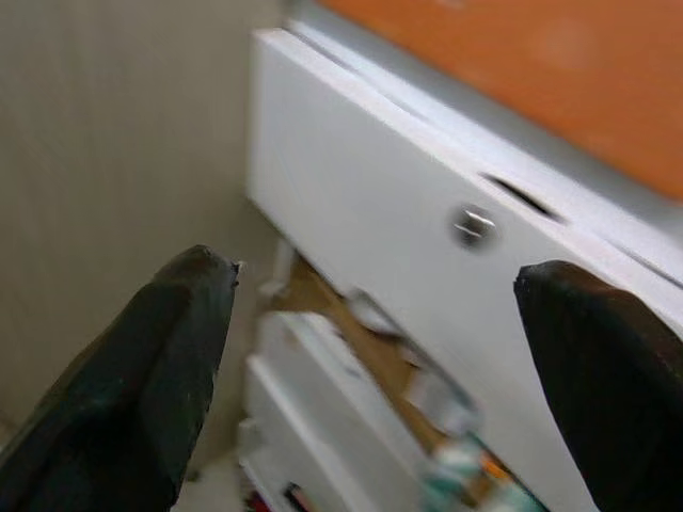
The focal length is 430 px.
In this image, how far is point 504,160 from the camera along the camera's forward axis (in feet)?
0.738

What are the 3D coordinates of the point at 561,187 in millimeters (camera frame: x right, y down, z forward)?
(108, -31, 211)

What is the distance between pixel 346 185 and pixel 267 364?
38.9 cm

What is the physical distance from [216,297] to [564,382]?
0.226 feet

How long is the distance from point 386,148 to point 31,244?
267 millimetres

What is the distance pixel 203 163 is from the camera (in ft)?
1.193

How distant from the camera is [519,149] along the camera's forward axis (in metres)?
0.224

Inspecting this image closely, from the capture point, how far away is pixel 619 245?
191mm

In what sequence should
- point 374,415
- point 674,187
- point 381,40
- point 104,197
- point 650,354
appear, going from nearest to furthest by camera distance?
point 650,354, point 674,187, point 381,40, point 104,197, point 374,415

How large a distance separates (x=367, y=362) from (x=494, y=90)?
11.02 inches

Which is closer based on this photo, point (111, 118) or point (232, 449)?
point (111, 118)

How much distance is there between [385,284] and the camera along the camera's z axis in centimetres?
31.5

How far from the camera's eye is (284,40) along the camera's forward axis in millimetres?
310

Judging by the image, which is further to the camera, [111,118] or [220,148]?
[220,148]

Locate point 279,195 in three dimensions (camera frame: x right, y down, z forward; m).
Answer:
(-0.054, -0.049, 0.383)

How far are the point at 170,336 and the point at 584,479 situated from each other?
0.245 feet

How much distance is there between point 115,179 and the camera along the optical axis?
12.81 inches

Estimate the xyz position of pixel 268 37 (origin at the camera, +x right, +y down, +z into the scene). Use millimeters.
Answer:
(-52, -155, 313)

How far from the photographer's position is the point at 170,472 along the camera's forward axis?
6.7 centimetres

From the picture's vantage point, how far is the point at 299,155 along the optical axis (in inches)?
13.09

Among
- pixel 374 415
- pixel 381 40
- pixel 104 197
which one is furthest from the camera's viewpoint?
pixel 374 415

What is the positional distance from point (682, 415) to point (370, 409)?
1.337 ft

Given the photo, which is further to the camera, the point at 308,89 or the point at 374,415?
the point at 374,415
